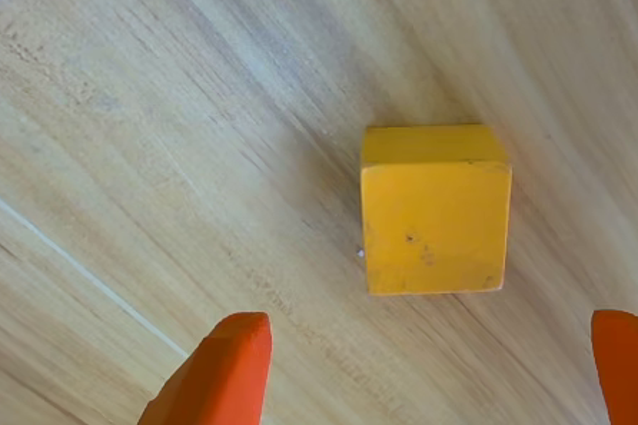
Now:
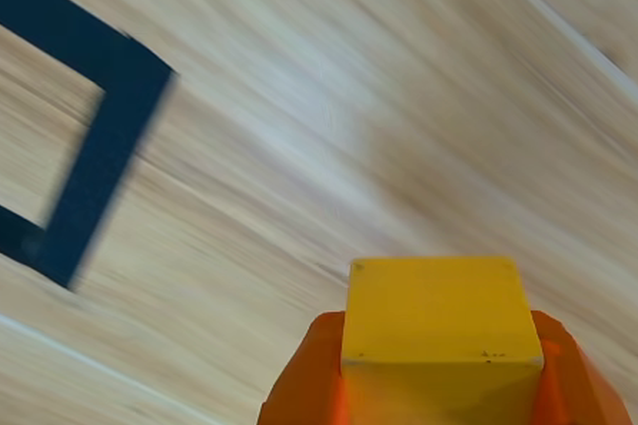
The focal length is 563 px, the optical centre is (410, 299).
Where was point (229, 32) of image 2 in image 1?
out of view
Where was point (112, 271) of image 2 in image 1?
[16, 39]
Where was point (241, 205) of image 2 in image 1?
[225, 5]
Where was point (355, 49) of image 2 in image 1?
out of view
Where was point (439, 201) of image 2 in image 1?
[470, 83]
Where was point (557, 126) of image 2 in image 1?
[627, 36]
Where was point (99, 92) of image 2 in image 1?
out of view
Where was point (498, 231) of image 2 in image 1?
[521, 142]
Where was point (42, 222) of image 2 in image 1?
out of view
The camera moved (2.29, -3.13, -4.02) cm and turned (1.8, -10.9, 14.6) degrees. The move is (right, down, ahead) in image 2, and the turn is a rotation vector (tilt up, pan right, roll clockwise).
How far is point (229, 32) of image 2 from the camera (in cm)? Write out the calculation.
Match in image 1: out of view, so can't triangulate
Depth by eye ≈ 18.2 cm
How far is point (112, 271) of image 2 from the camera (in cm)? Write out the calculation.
Match in image 1: (16, 39)
Lens distortion: small
Without the rotation = (16, 39) rotated by (-1.8, 10.9, -14.6) degrees = (118, 169)
Shift in y = 169 - 271 = -102 px
Pixels from centre = 169 - 299 = -130 px
Depth = (focal length × move down - pixels from centre × move ahead) / shift = (563 × (-3.13) - (-130) × (-4.02)) / (-102) = (-1762.19 - 522.6) / (-102) = -2284.79 / (-102) = 22.4 cm
